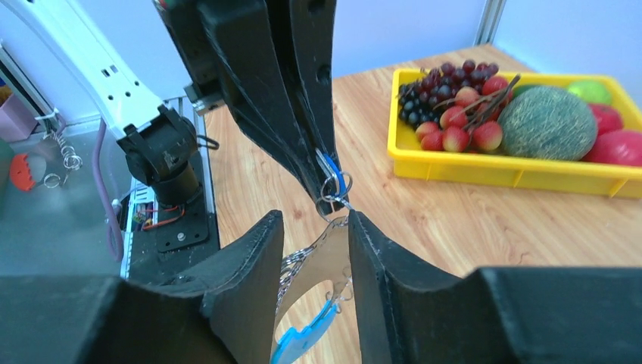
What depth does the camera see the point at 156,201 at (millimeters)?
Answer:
around 508 millimeters
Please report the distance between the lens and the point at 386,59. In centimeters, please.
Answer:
around 79.6 centimeters
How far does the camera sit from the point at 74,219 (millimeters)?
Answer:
around 495 millimeters
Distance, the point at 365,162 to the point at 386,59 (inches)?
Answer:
around 15.0 inches
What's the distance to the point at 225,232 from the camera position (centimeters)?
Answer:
around 46.4 centimeters
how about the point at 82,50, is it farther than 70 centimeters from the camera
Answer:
no
